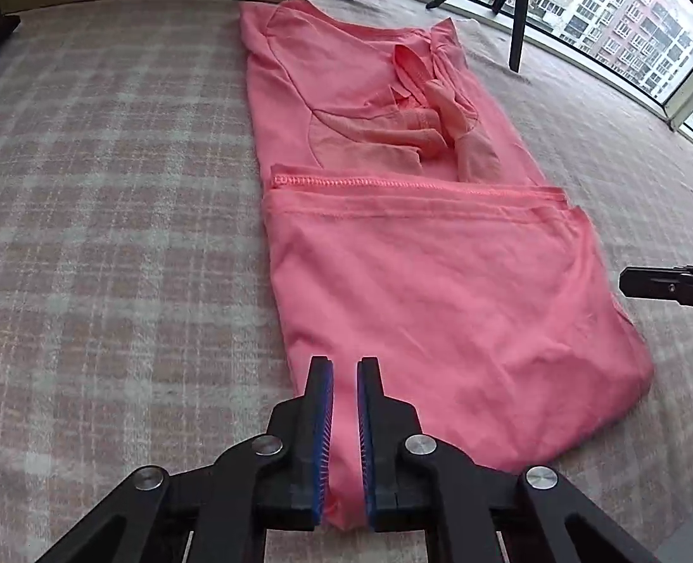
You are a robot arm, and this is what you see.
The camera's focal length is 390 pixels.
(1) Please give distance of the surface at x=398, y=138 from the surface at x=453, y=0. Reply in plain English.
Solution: A straight line from the surface at x=398, y=138 to the surface at x=453, y=0 would be 17.2 inches long.
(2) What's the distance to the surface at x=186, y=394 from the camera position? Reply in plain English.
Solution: The estimated depth of the surface at x=186, y=394 from the camera is 6.3 inches.
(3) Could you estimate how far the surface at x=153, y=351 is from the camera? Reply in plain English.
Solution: In camera coordinates, the surface at x=153, y=351 has a depth of 6.5 inches.
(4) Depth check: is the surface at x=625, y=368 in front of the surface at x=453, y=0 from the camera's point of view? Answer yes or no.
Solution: Yes
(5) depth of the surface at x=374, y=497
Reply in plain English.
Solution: From the viewpoint of this photo, the surface at x=374, y=497 is 2.6 inches away.
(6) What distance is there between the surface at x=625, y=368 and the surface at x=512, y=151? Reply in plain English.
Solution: The distance separating the surface at x=625, y=368 and the surface at x=512, y=151 is roughly 8.0 inches.
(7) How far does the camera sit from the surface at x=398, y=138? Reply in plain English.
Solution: The estimated depth of the surface at x=398, y=138 from the camera is 9.9 inches.
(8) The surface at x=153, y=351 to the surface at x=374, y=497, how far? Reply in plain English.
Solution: The vector from the surface at x=153, y=351 to the surface at x=374, y=497 has a length of 5.4 inches.
